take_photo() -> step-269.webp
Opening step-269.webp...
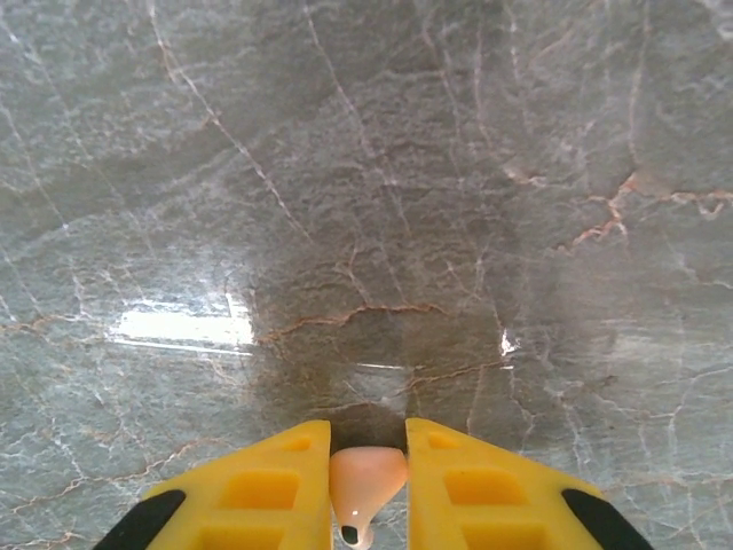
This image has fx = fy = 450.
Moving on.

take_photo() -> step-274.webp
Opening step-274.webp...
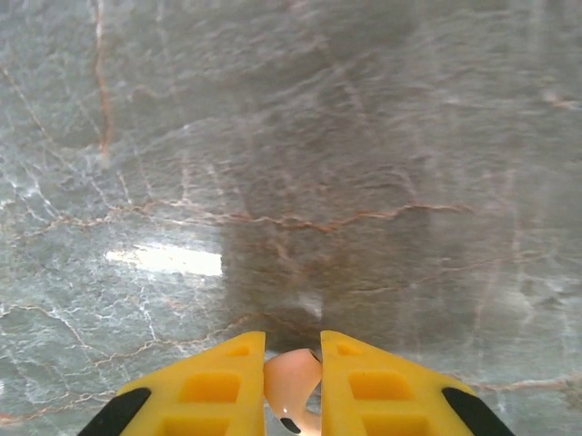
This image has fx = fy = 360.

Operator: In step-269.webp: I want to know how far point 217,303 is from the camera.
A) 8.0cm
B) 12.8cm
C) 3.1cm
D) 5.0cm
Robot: A
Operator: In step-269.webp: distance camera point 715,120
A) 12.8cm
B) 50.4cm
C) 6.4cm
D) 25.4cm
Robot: C
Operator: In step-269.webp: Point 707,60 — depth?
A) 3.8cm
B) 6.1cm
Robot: B
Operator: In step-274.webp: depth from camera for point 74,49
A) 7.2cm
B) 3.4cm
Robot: A
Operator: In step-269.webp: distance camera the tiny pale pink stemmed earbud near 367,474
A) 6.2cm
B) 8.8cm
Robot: B
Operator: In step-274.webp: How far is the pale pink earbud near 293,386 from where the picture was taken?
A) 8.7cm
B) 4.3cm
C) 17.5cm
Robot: A
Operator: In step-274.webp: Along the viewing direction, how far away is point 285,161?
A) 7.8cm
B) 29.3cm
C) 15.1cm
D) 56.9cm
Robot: A
